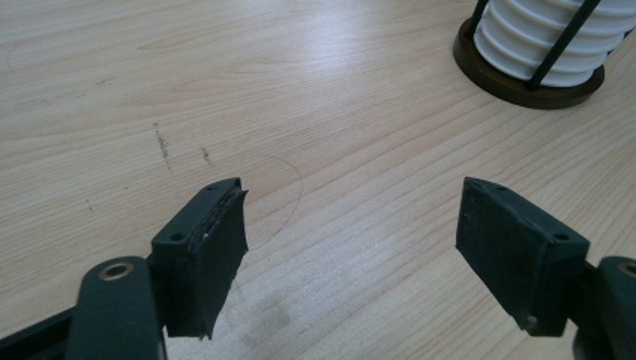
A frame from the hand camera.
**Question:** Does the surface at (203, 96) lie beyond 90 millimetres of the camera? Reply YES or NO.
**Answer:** YES

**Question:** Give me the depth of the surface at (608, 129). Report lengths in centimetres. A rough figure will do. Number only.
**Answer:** 22

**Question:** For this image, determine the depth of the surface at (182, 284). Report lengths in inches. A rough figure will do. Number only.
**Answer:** 3

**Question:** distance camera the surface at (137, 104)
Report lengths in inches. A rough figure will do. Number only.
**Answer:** 8

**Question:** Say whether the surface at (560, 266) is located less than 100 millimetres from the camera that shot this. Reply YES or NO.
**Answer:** YES

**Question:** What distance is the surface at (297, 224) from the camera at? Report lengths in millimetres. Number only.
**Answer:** 167

